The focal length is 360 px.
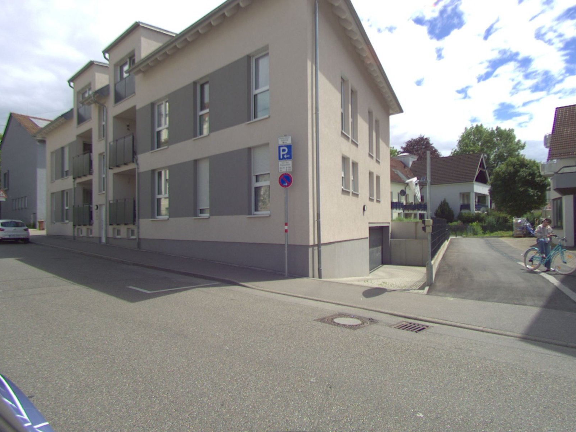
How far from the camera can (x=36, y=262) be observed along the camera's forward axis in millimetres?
13870

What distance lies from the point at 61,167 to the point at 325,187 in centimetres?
2189

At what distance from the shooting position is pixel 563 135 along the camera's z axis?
3320 cm

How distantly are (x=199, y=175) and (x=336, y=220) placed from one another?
5.47m

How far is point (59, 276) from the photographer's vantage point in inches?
406

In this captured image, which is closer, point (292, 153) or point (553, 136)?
point (292, 153)

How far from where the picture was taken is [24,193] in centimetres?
4050

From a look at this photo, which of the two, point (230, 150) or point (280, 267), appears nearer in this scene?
point (280, 267)

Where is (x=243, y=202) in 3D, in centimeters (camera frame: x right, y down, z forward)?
(-143, -42, 1154)

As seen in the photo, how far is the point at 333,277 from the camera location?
37.3 feet

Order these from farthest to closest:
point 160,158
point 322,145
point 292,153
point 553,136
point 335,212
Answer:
point 553,136, point 160,158, point 335,212, point 322,145, point 292,153

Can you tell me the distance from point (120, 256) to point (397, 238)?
15.0 meters

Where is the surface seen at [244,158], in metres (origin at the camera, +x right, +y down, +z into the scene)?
(-1.36, -1.78, 11.50)

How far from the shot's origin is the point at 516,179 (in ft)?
133

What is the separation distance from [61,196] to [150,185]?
511 inches

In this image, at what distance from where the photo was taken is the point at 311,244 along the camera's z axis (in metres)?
9.68

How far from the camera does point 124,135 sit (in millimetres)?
19357

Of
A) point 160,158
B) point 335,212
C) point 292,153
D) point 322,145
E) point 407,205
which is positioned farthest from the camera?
point 407,205

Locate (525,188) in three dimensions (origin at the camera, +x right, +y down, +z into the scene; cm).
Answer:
(2675, -303, 3973)

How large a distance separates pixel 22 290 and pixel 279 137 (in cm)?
700

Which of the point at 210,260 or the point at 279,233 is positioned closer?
the point at 279,233

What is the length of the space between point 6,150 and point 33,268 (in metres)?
46.8

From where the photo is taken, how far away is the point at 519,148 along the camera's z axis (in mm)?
64037
